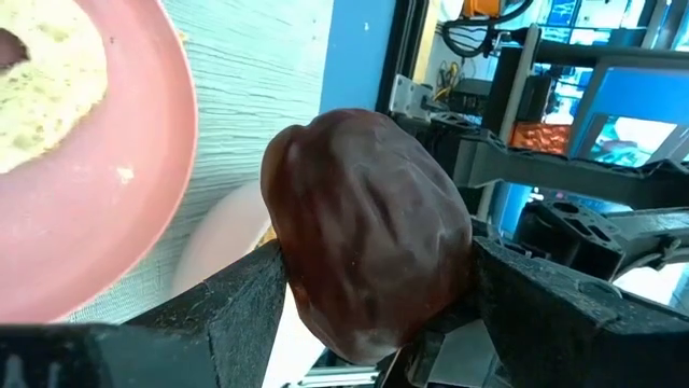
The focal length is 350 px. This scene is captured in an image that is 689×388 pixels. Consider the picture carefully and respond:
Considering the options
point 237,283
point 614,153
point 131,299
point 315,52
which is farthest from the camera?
point 614,153

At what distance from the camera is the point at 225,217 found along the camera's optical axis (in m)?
0.228

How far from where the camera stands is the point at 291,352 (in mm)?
319

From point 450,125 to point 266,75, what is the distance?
26.0 cm

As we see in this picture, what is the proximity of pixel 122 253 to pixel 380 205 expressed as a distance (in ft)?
0.593

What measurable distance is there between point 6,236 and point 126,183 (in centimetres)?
5.9

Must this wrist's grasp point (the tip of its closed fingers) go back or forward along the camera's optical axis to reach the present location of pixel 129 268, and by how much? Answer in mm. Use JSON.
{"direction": "forward", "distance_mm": 89}

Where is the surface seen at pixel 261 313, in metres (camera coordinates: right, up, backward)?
(-0.020, -0.027, -0.082)

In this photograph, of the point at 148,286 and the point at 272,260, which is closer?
the point at 272,260

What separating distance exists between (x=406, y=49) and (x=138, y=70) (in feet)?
1.277

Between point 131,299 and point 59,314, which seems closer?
point 59,314

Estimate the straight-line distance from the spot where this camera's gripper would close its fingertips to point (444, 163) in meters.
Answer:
0.387

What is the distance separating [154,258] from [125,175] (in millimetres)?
67

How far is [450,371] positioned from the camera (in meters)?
0.105

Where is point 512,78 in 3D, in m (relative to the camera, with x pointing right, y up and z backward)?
(0.348, 0.250, -0.726)

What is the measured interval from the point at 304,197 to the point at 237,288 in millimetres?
31

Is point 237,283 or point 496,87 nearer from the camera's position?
point 237,283

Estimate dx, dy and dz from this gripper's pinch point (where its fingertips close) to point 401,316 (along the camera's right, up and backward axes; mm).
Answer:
(4, -13, 15)

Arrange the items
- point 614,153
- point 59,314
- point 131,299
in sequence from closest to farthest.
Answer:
point 59,314
point 131,299
point 614,153

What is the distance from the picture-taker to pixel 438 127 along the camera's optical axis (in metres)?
0.474

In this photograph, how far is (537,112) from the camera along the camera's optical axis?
720 millimetres

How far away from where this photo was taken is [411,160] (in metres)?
0.103

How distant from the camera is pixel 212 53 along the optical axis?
0.245 meters

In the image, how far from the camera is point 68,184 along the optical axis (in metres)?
0.186

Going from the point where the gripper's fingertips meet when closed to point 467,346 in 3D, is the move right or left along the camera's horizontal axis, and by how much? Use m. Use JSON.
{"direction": "right", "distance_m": 0.026}

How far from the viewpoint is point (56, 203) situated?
18.3 centimetres

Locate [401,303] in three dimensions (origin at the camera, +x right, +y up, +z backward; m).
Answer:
(0.014, -0.028, -0.094)
